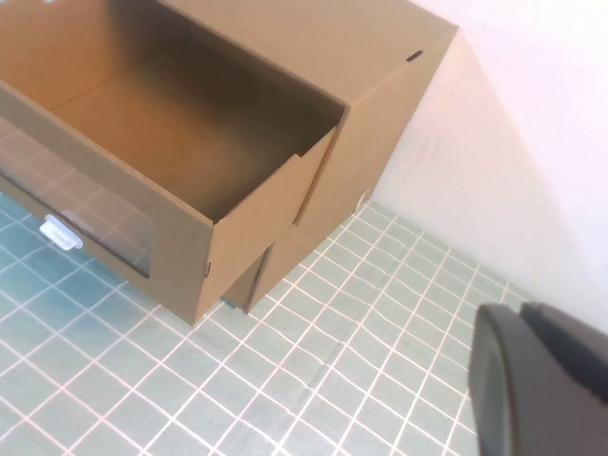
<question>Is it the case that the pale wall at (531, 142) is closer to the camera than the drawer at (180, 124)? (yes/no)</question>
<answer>no</answer>
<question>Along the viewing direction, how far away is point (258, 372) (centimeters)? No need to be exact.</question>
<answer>about 60 cm</answer>
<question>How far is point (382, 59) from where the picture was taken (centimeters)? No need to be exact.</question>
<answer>about 57 cm</answer>
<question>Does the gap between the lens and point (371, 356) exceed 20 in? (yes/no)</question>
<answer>yes</answer>
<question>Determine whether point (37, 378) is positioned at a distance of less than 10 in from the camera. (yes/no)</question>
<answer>no</answer>
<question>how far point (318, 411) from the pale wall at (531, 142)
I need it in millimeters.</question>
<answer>about 445 mm</answer>
